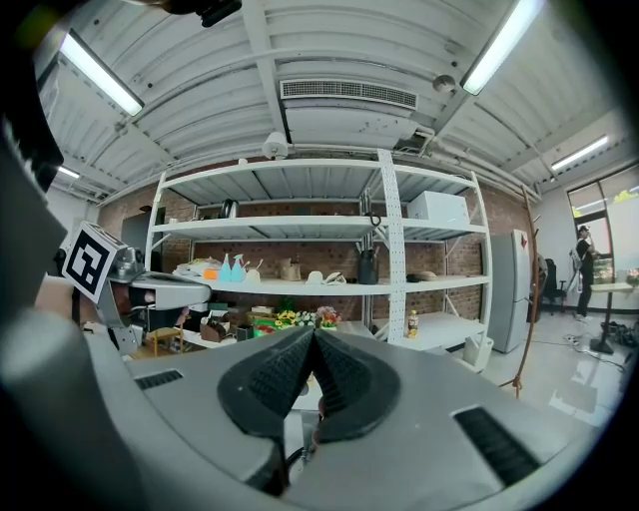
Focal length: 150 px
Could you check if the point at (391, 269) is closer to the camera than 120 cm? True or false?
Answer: True
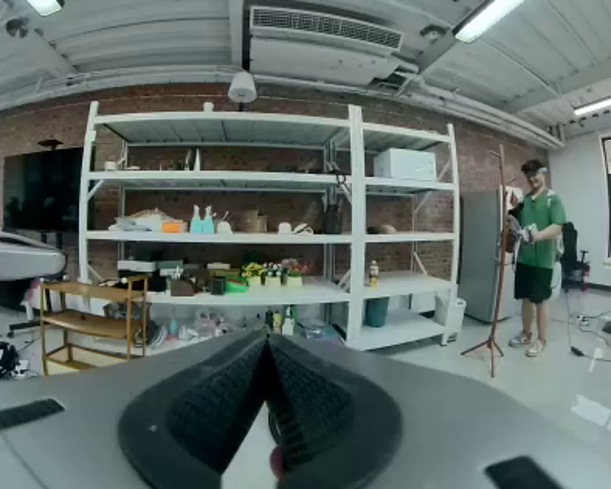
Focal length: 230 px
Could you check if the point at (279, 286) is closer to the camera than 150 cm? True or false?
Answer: False
